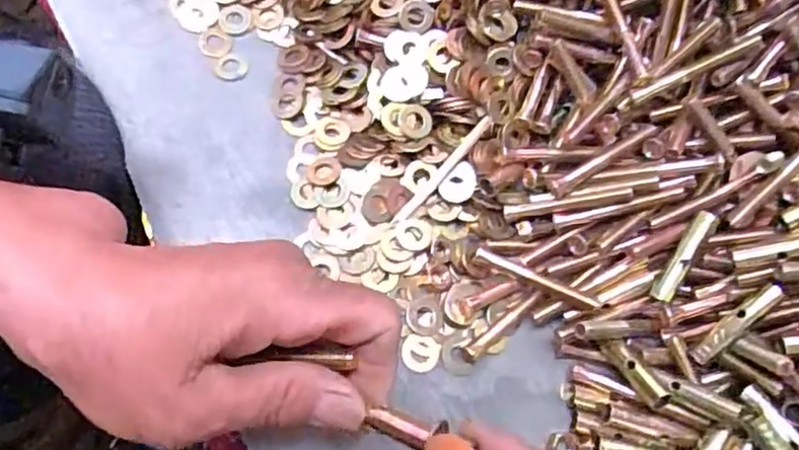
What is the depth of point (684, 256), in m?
0.272
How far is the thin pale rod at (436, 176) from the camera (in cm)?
29.7
